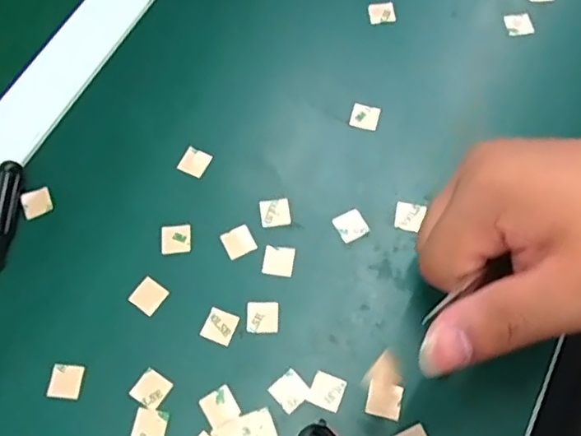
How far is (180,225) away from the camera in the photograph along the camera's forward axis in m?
0.318

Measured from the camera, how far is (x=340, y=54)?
35.7cm

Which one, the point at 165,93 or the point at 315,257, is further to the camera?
the point at 165,93

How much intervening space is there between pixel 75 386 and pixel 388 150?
204 mm

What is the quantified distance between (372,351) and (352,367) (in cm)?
1.2

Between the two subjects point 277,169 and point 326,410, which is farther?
point 277,169

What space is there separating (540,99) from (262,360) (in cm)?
22.3

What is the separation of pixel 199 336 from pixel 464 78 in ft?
0.698

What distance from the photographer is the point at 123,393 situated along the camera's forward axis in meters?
0.282

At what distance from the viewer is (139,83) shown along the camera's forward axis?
14.69 inches

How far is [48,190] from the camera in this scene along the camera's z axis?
0.328 m

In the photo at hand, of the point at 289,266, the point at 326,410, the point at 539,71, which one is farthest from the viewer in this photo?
the point at 539,71

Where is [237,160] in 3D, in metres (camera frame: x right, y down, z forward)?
(-0.030, -0.033, 0.335)

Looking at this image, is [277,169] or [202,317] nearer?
[202,317]

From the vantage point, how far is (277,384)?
0.281m

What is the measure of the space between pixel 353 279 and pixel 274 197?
63 mm

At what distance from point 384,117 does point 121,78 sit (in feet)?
0.558

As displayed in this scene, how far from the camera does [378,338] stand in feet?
0.947

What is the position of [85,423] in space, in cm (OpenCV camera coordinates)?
(-9.7, 9.7, 27.8)

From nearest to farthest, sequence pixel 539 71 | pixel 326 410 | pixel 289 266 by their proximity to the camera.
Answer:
pixel 326 410, pixel 289 266, pixel 539 71

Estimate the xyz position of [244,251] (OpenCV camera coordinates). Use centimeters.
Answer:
(-2.4, 1.8, 30.9)

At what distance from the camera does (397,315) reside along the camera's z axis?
0.295 m

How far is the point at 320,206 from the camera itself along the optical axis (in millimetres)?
318
